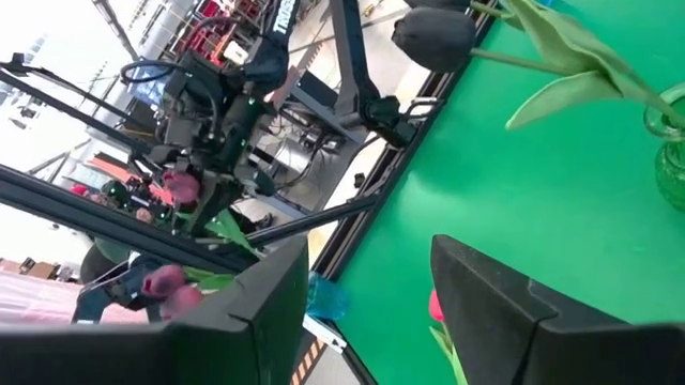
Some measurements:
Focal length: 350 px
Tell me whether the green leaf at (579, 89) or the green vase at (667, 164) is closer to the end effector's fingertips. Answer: green leaf
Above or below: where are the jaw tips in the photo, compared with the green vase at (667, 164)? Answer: below
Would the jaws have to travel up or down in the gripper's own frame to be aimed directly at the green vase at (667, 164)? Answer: down
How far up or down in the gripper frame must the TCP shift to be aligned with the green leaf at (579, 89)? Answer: up: 1.6 inches
